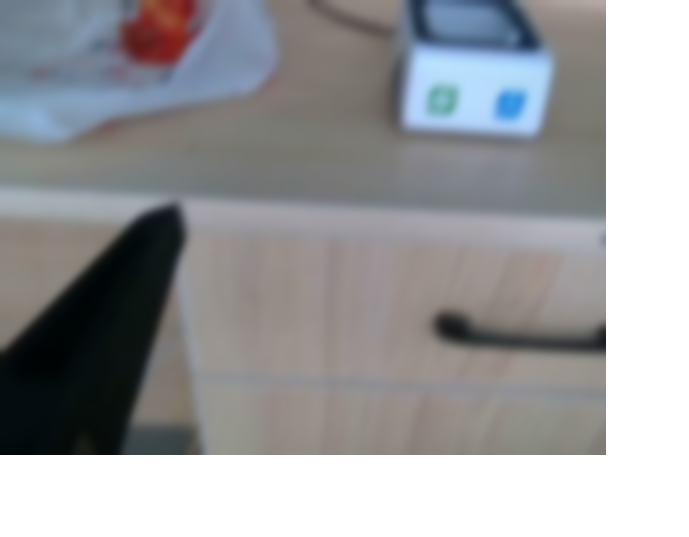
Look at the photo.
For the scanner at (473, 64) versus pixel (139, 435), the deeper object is pixel (139, 435).
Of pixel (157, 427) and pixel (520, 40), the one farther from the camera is pixel (157, 427).
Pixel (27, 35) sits 512 millimetres from the camera.
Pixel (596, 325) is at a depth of 344 millimetres.
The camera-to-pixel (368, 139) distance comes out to 372 millimetres.
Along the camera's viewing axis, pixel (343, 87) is 445 millimetres out.
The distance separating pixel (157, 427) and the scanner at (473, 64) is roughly 1129 millimetres.
